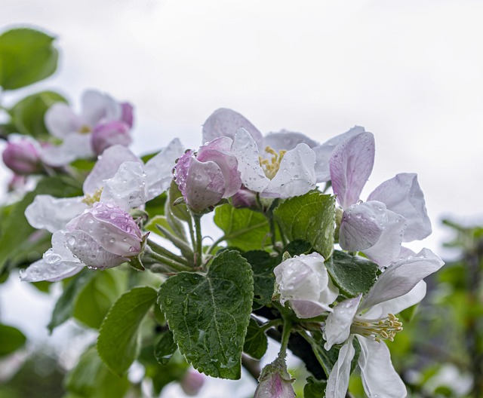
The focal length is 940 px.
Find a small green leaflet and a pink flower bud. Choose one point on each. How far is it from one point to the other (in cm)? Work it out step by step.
Small green leaflet: pixel (210, 313), depth: about 24.5 cm
Pink flower bud: pixel (103, 237), depth: about 24.7 cm
Difference in the image plane: about 3.5 cm
Depth difference = 24.7 - 24.5 = 0.2 cm
Straight-line distance = sqrt(difference in the image plane^2 + depth difference^2) = sqrt(3.5^2 + 0.2^2) = 3.5 cm
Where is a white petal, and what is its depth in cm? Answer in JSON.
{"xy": [402, 277], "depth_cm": 25.0}
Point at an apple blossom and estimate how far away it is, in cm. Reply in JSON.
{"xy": [306, 285], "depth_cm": 23.6}
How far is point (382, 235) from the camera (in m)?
0.255
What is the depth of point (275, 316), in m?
0.275
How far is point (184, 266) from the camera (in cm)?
27.6
